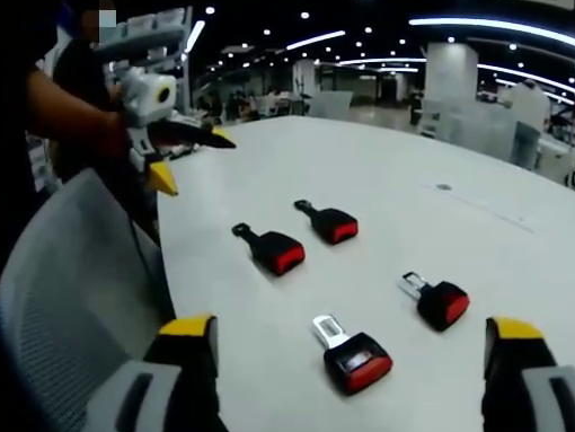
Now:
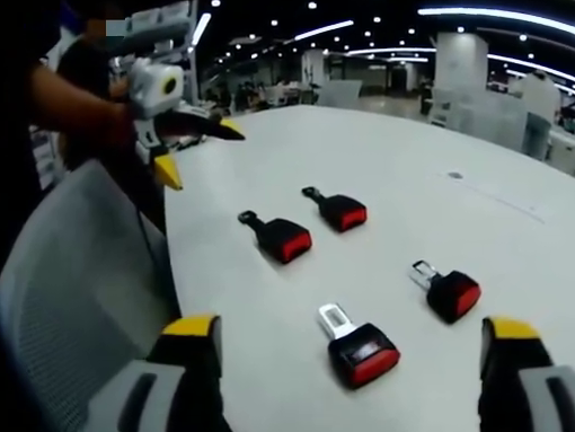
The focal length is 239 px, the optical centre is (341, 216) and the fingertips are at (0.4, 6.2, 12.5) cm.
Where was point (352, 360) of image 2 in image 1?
[347, 367]
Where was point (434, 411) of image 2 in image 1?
[427, 415]
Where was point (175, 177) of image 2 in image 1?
[170, 183]
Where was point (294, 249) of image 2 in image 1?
[288, 262]
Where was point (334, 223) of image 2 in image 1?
[326, 236]
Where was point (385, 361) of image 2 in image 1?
[378, 368]
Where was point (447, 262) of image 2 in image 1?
[436, 271]
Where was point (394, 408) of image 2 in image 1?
[387, 414]
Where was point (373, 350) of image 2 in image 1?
[367, 358]
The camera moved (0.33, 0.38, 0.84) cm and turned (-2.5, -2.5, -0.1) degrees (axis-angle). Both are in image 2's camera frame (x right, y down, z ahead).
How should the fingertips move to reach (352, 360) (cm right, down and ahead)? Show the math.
In image 1: (347, 367)
Lens distortion: too large to triangulate
Depth ~ 16.3 cm
Right of the camera ~ 0.9 cm
Down from the camera ~ 11.3 cm
From the fingertips = (right, down, depth) - fingertips = (0.9, 11.3, 16.3) - (0.4, 6.2, 12.5) = (0.5, 5.1, 3.8) cm
Between the fingers? no
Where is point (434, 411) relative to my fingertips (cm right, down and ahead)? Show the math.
In image 1: (427, 415)
Lens distortion: too large to triangulate
Depth ~ 13.6 cm
Right of the camera ~ 7.7 cm
Down from the camera ~ 16.1 cm
From the fingertips = (right, down, depth) - fingertips = (7.7, 16.1, 13.6) - (0.4, 6.2, 12.5) = (7.3, 9.9, 1.1) cm
Between the fingers? no
